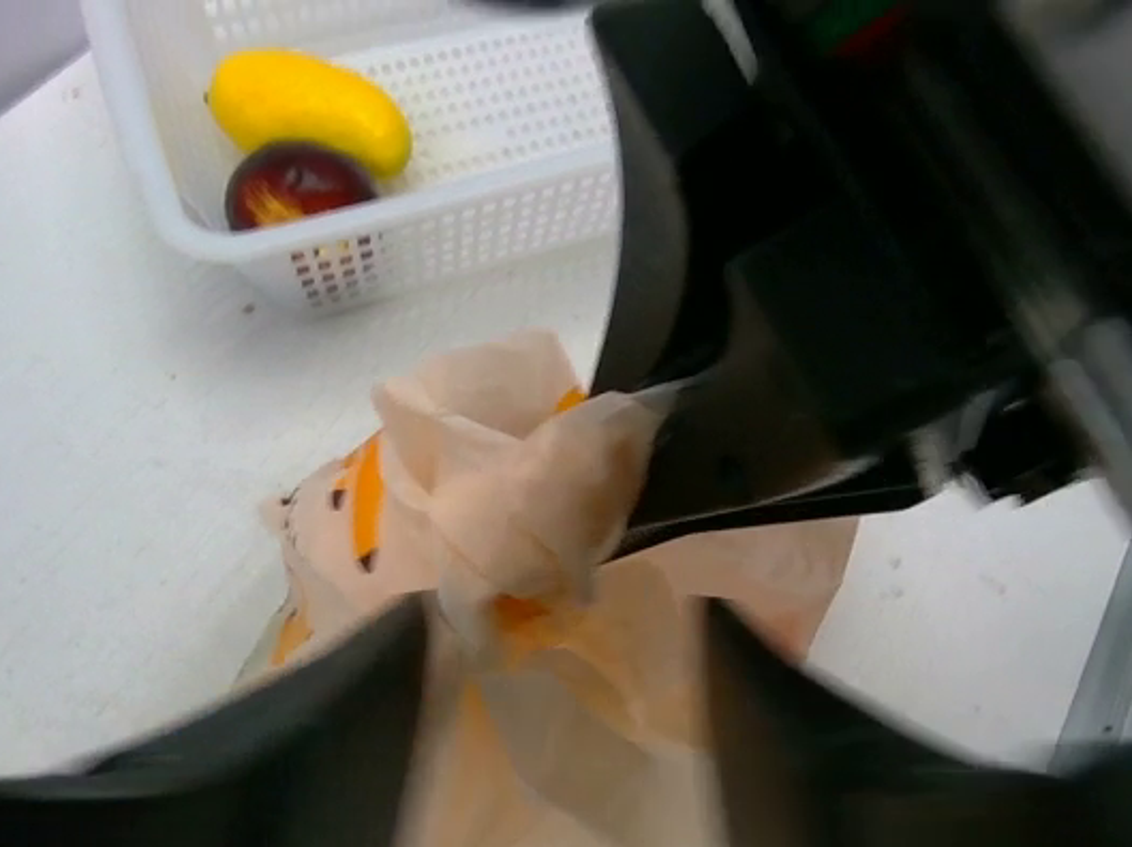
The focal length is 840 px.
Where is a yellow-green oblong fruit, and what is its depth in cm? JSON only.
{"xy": [270, 95], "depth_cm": 45.4}
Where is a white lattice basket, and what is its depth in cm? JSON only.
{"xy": [508, 180], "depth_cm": 38.3}
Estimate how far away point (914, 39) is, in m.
0.076
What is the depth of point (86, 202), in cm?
48.9
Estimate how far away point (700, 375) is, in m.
0.121
